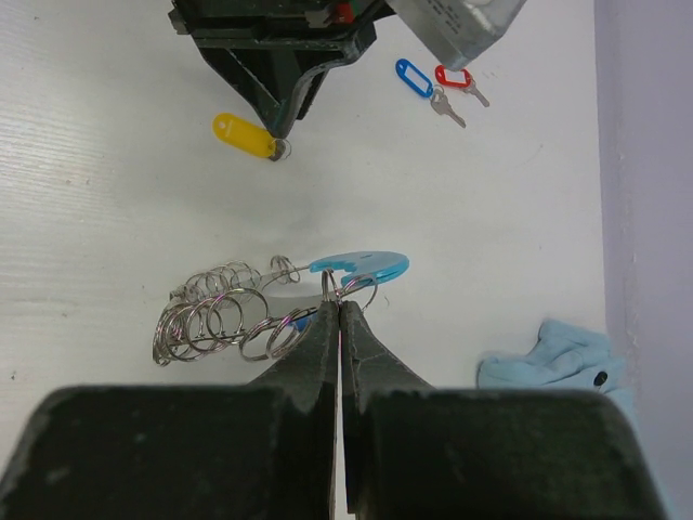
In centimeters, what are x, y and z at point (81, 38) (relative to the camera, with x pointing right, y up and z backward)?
(-16.6, 14.0, -26.2)

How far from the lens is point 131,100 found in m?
0.275

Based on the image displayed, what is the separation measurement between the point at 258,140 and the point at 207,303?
12.6 centimetres

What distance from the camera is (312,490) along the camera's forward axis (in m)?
0.057

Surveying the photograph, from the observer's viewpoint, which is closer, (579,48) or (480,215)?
(480,215)

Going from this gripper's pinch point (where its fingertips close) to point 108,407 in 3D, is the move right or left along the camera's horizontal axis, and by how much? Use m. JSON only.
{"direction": "left", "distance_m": 0.017}

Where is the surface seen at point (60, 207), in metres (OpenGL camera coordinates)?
(-0.170, 0.032, -0.249)

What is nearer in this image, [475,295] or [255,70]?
[255,70]

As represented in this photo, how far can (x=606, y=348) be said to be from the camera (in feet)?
1.619

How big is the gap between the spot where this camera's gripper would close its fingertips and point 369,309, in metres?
0.219

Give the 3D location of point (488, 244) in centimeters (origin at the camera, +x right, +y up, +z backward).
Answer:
(15.5, 1.9, -45.9)

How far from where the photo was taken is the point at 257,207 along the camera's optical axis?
31.7 centimetres

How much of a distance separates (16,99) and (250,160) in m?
0.142

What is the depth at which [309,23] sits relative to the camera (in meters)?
0.170

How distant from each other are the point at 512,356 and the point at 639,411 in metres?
0.247

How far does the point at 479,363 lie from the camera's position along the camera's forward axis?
435 mm

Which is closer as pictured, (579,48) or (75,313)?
(75,313)

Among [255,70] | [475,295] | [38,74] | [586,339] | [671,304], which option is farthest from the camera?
[671,304]

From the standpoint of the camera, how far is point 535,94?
531 mm

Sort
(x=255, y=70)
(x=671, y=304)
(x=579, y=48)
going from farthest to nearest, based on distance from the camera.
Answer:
1. (x=579, y=48)
2. (x=671, y=304)
3. (x=255, y=70)

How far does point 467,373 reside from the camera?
425mm

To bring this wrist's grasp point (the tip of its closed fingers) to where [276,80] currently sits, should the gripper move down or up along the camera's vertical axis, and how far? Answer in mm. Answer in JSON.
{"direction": "up", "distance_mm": 114}

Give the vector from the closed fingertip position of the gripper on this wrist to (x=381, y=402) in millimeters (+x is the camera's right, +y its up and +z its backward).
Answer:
(5, 4, 111)

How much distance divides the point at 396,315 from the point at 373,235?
0.247ft

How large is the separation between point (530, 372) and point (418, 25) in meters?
0.353

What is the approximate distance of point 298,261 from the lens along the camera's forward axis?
33.2 centimetres

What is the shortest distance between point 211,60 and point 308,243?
15.0cm
